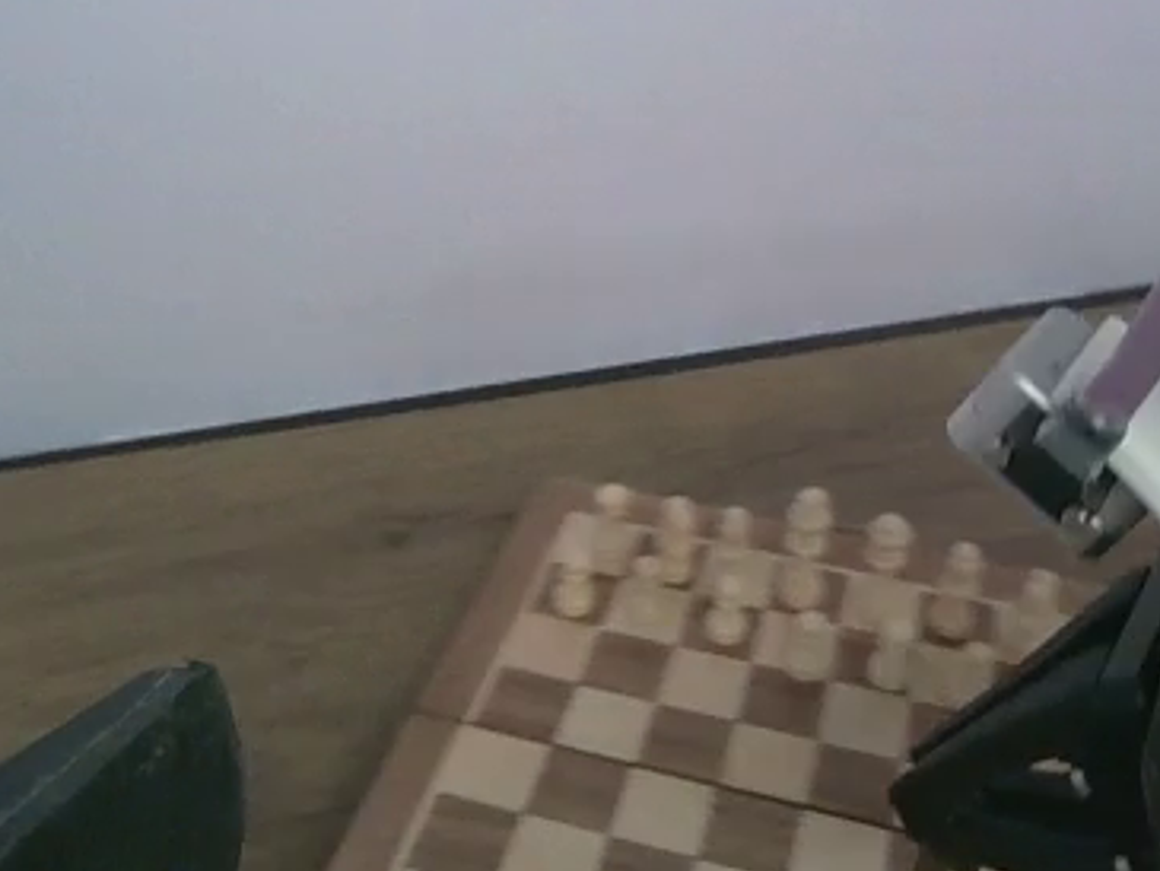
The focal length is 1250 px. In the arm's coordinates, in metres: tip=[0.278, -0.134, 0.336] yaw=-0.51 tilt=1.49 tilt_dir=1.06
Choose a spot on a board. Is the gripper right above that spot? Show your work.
Board: pixel (646, 818)
Where the gripper would land: below the image
Error right in the image ~ 0.000 m
Error up in the image ~ 0.212 m
Image right, in the arm's axes = (cos(yaw), sin(yaw)) = (cos(-0.51), sin(-0.51)) = (0.873, -0.488)
Image up, in the arm's axes = (-sin(yaw), cos(yaw)) = (0.488, 0.873)
Move = error right * image right + error up * image up = 0.000 * (0.873, -0.488) + 0.212 * (0.488, 0.873) = (0.103, 0.185) m
Target = tip + move = (0.278, -0.134) + (0.103, 0.185) = (0.381, 0.051) m
Distance to move = sqrt(0.103**2 + 0.185**2) = 0.212 m
Lined up (within 0.02 m)? 0.212 >= 0.02, so no
